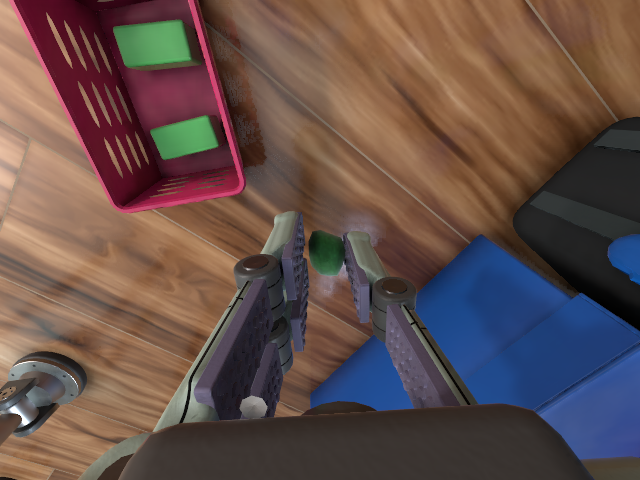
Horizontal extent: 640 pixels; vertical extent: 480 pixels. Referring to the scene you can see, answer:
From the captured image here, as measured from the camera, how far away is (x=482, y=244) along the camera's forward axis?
0.35m

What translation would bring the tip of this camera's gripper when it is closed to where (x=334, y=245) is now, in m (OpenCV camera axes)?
(0.004, -0.010, 0.001)

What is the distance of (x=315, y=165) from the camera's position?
1.053 feet

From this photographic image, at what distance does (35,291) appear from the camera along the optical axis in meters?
0.38

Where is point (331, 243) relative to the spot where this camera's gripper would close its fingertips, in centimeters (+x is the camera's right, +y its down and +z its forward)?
(0.3, -1.1, 0.1)

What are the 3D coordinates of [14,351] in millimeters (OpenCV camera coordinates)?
(-452, 165, 416)

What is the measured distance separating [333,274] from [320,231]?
0.073 ft

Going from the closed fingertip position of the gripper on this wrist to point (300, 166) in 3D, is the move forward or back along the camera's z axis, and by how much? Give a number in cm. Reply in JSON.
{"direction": "forward", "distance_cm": 18.9}

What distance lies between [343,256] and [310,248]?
0.055 ft

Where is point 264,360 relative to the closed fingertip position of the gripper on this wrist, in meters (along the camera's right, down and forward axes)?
(-0.021, 0.026, -0.042)

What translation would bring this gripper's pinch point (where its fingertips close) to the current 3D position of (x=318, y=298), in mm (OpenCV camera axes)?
(-5, 71, 267)

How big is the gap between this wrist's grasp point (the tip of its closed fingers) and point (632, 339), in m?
0.22

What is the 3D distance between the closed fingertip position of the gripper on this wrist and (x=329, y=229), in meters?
0.23

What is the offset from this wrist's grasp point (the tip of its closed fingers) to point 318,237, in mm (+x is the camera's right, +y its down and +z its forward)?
(-4, -14, 4)

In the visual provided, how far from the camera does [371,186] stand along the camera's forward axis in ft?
1.10

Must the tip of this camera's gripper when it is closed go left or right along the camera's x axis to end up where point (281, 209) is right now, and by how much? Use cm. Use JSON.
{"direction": "left", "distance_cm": 5.0}

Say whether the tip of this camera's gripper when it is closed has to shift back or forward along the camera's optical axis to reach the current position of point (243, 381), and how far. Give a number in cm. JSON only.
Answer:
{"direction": "back", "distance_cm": 6.7}

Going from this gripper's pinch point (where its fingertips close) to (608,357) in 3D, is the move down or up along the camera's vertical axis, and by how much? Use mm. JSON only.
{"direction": "down", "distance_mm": 69}

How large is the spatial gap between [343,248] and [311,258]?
0.65 inches

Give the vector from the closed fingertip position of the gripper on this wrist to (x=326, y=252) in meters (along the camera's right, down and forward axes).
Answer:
(0.000, -0.007, 0.001)
